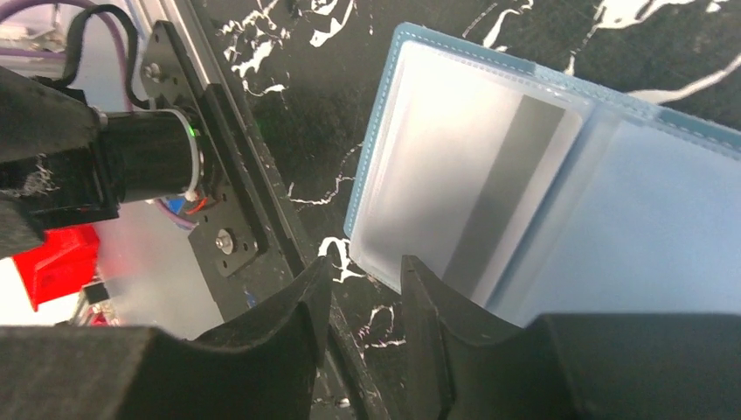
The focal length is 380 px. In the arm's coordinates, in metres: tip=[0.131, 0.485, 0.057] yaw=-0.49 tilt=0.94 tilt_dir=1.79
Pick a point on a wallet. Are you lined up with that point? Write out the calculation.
Wallet: at (554, 188)
Going straight down, the gripper lands at: (376, 249)
Error right in the picture ≈ 0.066 m
Error up in the picture ≈ 0.031 m
Picture right, in the arm's axes = (cos(yaw), sin(yaw)) = (cos(-0.49), sin(-0.49)) = (0.882, -0.471)
Picture up, in the arm's axes = (-sin(yaw), cos(yaw)) = (0.471, 0.882)
Move = error right × picture right + error up × picture up = 0.066 × (0.882, -0.471) + 0.031 × (0.471, 0.882) = (0.073, -0.004) m
New position = tip + move = (0.131, 0.485) + (0.073, -0.004) = (0.204, 0.481) m
Length of the move = √(0.073² + (-0.004)²) = 0.073 m
Lined up (within 0.02 m)? 0.073 ≥ 0.02, so no
